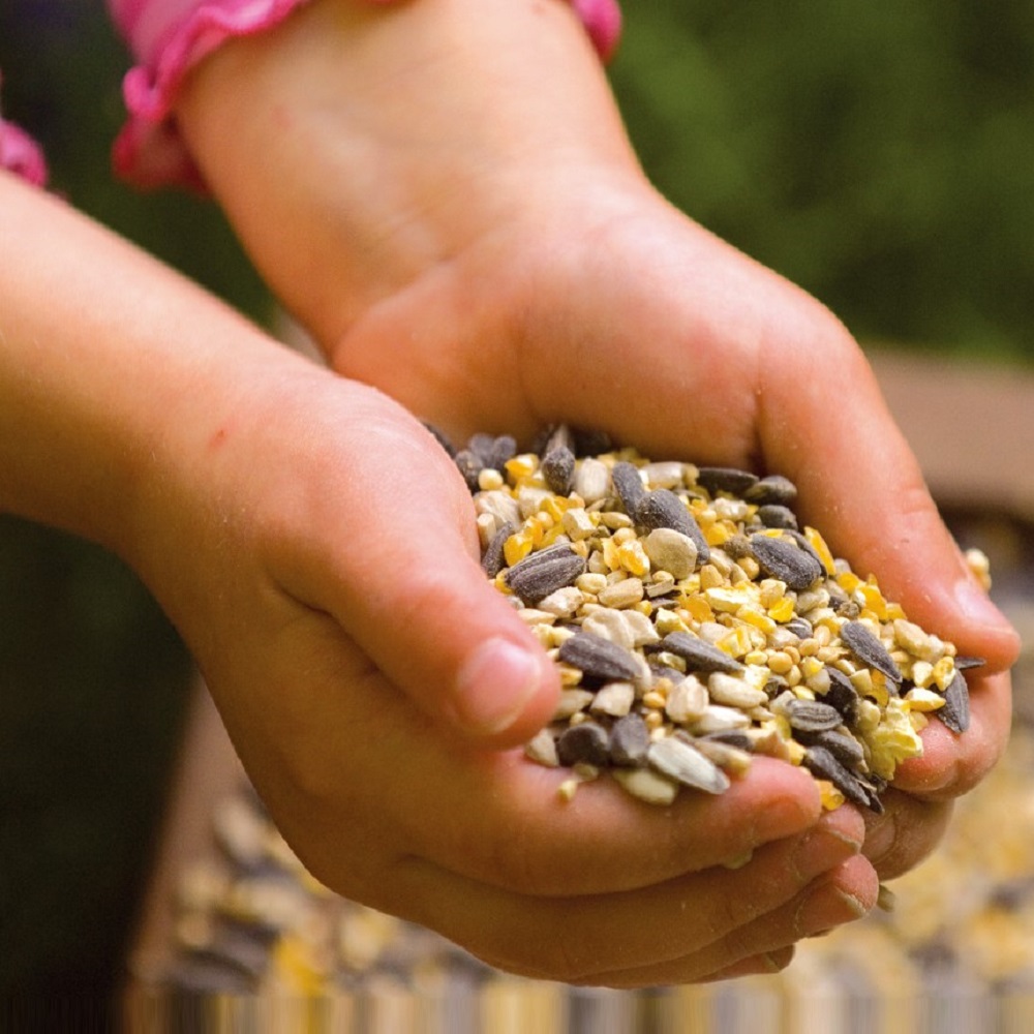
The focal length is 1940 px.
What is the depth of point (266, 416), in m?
0.232
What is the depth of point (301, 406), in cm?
23.1
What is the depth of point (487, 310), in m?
0.278
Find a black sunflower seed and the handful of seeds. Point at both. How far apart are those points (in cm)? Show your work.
Black sunflower seed: at (696, 652), depth ≈ 22.0 cm
Handful of seeds: at (700, 625), depth ≈ 22.7 cm
Difference in the image plane ≈ 0.3 cm
Depth difference = 22.7 - 22.0 = 0.7 cm
Distance = √(difference in the image plane² + depth difference²) = √(0.3² + 0.7²) = 0.8 cm
